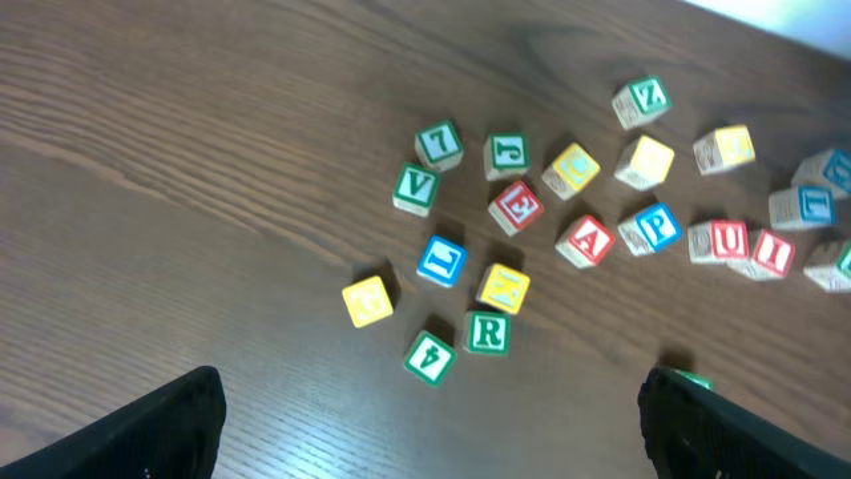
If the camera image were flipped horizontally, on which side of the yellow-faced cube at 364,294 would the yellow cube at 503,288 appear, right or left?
left
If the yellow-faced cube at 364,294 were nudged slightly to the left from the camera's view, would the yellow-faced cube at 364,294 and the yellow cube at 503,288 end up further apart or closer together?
further apart
